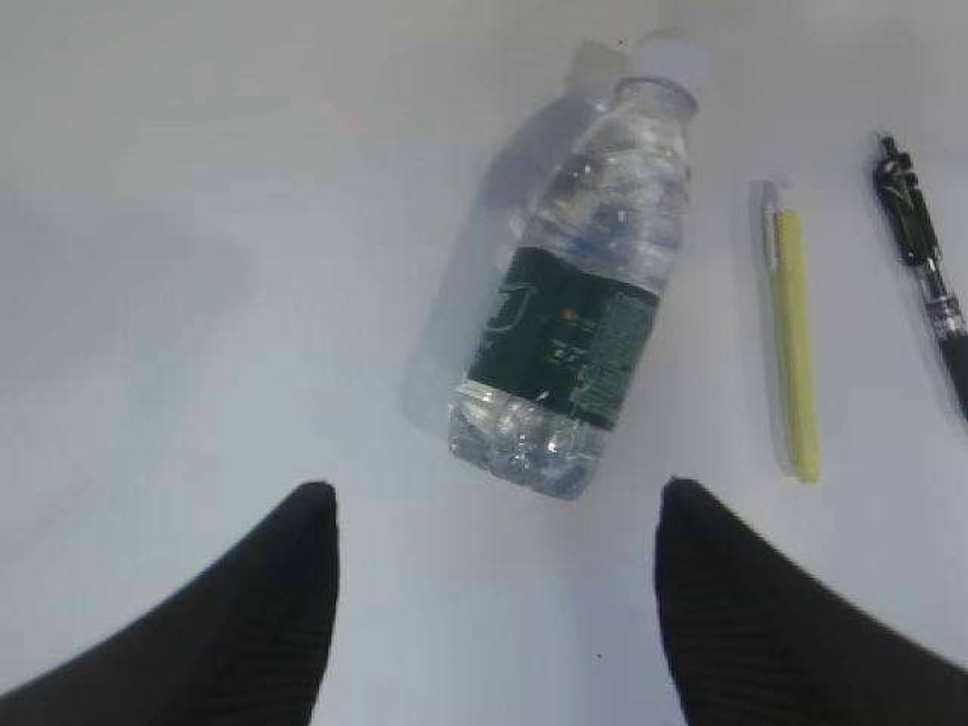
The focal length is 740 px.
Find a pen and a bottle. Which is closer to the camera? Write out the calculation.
Pen: pixel (781, 220), depth ≈ 31.7 cm
Bottle: pixel (542, 392), depth ≈ 25.8 cm
Comparison: 25.8 < 31.7
Closer: bottle
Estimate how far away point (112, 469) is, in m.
0.302
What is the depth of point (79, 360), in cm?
30.3
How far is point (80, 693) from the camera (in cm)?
6.6
